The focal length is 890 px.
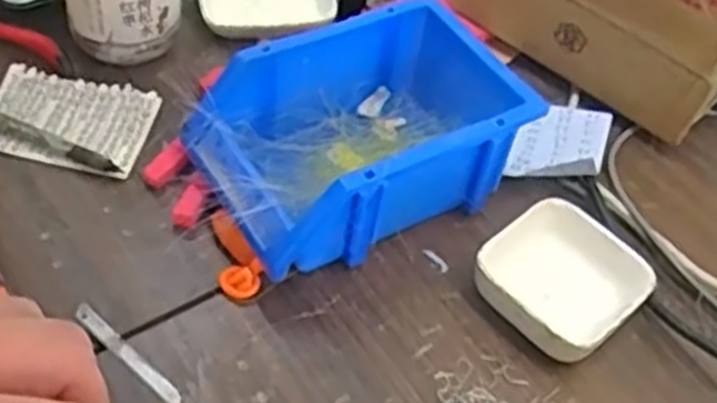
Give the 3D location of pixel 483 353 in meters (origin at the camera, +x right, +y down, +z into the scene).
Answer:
(0.070, 0.085, 0.499)

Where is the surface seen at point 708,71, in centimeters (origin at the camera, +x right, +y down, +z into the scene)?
(21.9, -8.1, 56.0)

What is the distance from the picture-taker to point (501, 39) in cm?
66.1

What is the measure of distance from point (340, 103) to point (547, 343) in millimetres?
210

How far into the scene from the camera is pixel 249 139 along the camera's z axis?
0.55m

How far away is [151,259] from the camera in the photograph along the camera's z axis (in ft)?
1.69

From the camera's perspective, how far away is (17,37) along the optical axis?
608mm

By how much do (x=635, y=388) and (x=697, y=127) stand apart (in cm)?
22.9

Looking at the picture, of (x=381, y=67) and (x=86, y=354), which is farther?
(x=381, y=67)

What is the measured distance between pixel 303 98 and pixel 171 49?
0.13 metres

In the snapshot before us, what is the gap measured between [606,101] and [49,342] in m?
0.48

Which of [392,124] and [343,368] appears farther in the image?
[392,124]

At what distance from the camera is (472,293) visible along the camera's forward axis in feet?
1.71

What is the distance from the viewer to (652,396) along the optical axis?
0.50 metres

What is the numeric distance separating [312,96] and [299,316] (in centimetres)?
15.0

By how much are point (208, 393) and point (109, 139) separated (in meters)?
0.20

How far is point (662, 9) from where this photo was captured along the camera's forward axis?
1.827 feet

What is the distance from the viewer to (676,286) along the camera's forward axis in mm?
544

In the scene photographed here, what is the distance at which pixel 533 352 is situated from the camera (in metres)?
0.51

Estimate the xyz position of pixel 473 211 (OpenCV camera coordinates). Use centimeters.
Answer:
(7.2, 0.6, 56.0)

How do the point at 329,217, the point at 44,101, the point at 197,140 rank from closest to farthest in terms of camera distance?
1. the point at 329,217
2. the point at 197,140
3. the point at 44,101

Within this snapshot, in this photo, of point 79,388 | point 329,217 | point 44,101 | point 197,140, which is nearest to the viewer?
point 79,388

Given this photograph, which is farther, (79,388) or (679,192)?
(679,192)
